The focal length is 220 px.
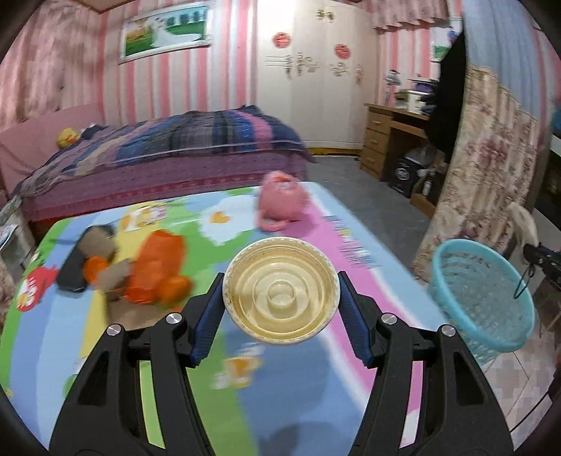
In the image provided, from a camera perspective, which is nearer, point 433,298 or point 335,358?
point 335,358

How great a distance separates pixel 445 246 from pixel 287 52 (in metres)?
2.478

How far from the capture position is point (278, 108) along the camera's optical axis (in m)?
2.185

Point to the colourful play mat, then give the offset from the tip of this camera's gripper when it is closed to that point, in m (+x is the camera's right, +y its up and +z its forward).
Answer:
[315,368], offset (0.034, -0.103, 0.040)

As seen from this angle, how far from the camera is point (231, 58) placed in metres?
2.199

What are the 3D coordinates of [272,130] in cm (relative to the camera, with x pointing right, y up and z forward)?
(-3.9, 47.7, 104.8)

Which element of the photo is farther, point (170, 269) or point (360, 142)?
point (360, 142)

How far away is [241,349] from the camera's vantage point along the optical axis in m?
0.185

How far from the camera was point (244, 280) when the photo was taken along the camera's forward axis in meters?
0.110

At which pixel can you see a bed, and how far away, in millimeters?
(168, 158), 932 millimeters

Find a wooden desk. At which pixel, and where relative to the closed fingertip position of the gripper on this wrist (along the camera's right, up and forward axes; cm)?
(385, 140), offset (98.5, 81.1, 162.1)

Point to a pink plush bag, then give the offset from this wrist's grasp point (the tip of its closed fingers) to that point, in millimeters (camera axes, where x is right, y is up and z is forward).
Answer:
(280, 203), offset (1, 66, 212)

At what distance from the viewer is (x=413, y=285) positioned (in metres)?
0.256

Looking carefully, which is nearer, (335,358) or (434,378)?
(434,378)

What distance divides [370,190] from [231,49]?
2.484m

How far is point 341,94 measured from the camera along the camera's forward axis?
7.354 feet

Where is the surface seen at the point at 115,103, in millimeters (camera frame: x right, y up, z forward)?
(-2295, 1668, 2001)

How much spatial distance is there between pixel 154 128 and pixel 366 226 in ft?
5.217

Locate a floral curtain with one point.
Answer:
(491, 168)

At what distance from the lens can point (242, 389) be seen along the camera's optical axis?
150 mm

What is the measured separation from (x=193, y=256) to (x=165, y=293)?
92 mm

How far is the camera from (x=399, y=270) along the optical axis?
0.280 m

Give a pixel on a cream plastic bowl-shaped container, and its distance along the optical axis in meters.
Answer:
(280, 289), 0.112 meters
